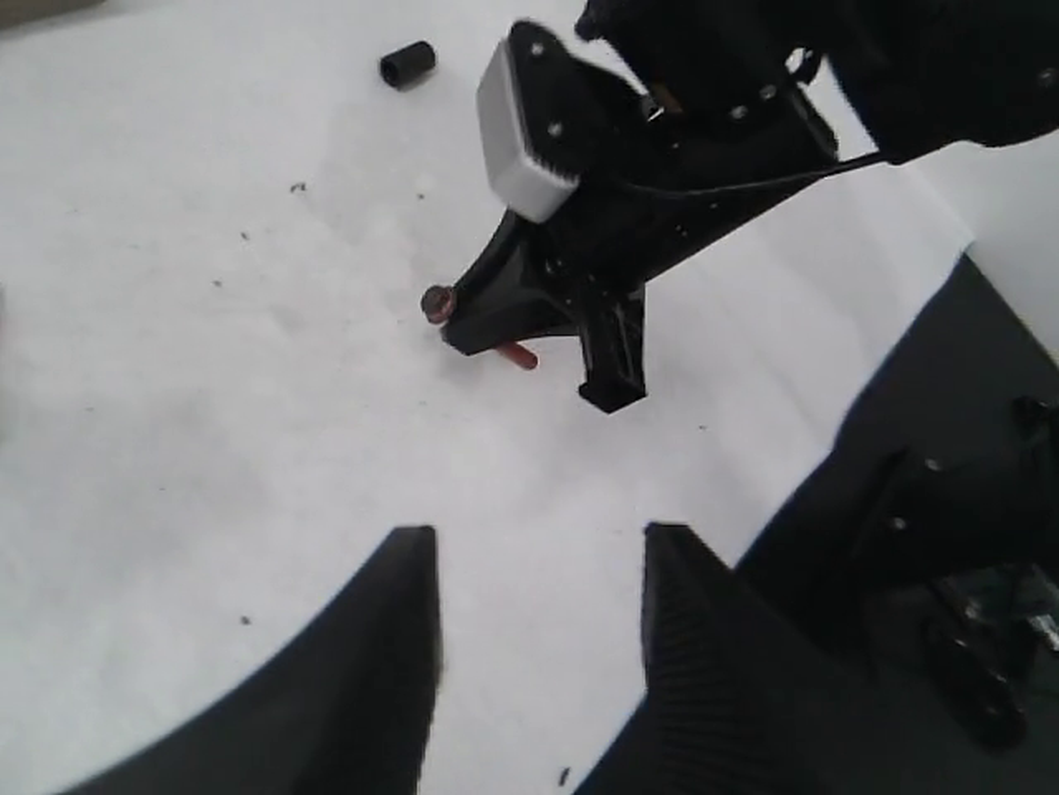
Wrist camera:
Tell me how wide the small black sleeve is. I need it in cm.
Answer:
2.5 centimeters.
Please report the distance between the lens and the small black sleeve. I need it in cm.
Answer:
48.5 centimeters.
